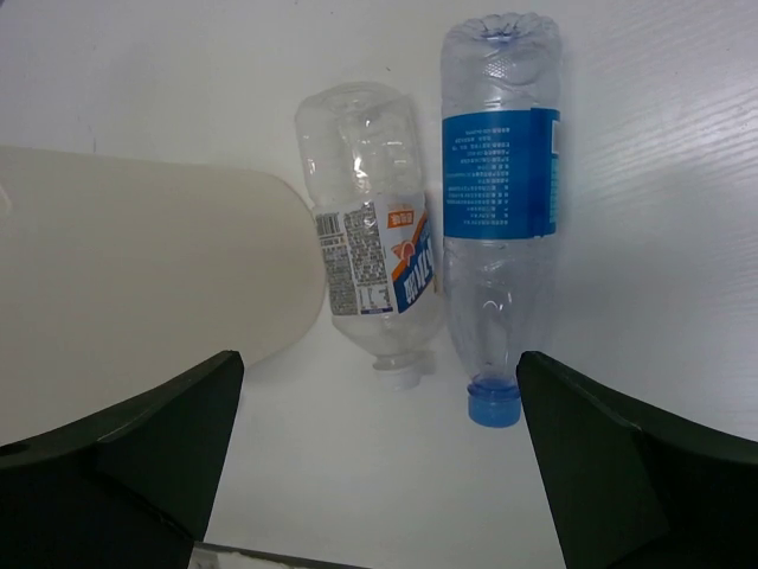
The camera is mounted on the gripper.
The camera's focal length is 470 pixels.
**What would you say the width of the blue label near (x=499, y=153) is?**
2.3 inches, roughly.

**please estimate depth for the blue label near (x=499, y=153)**
Roughly 8.9 inches from the viewpoint.

**Depth reading at the bottle near (x=501, y=59)?**
I'd say 9.0 inches.

